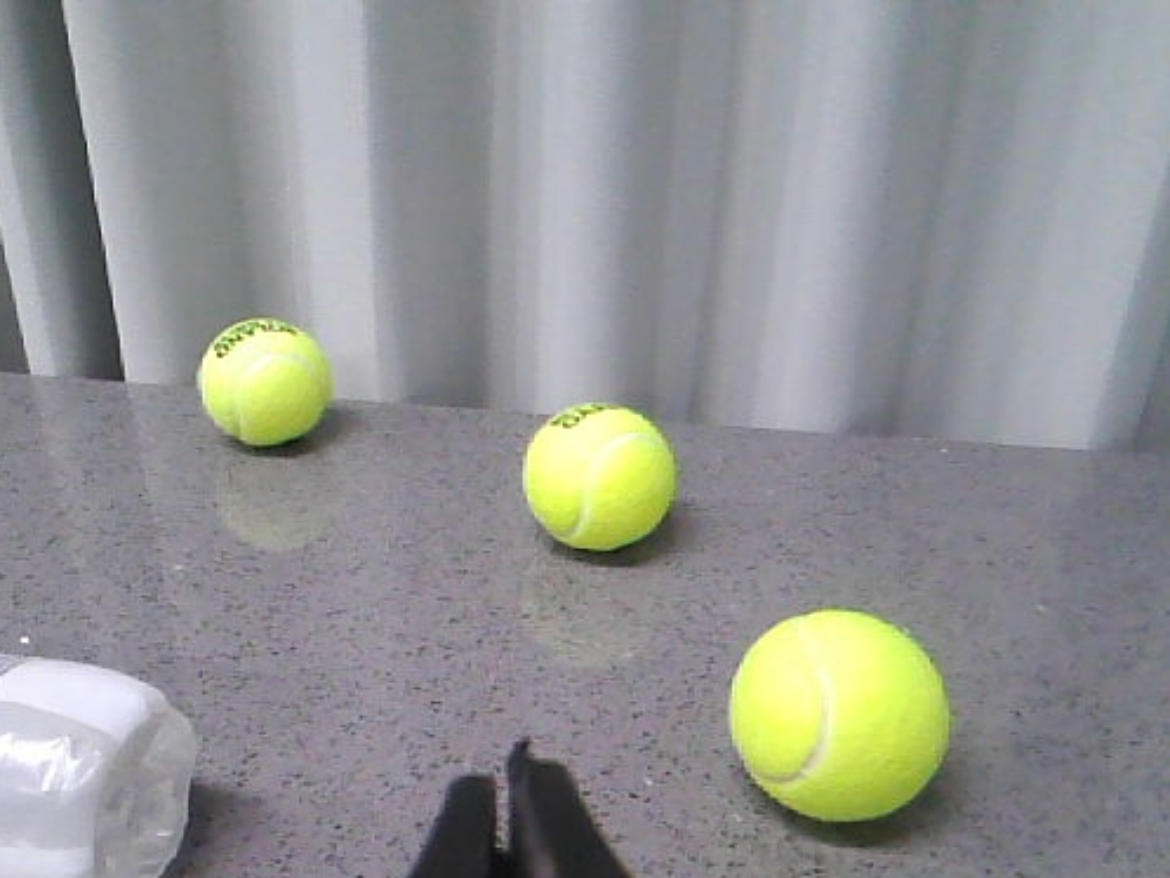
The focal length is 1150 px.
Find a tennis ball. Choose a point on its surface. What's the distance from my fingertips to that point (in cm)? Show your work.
Where the fingertips would meet: pixel (512, 853), depth ≈ 11.7 cm
Tennis ball: pixel (839, 695), depth ≈ 34.5 cm
Forward = object depth - fingertip depth = 34.5 - 11.7 = 22.8 cm
Right of the fingertips ≈ 9.9 cm
Down from the fingertips ≈ 1.5 cm
Distance = √(forward² + right² + down²) = √(22.8² + 9.9² + 1.5²) = 24.9 cm
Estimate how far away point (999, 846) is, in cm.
36.4
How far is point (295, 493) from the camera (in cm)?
58.2
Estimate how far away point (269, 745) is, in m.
0.408
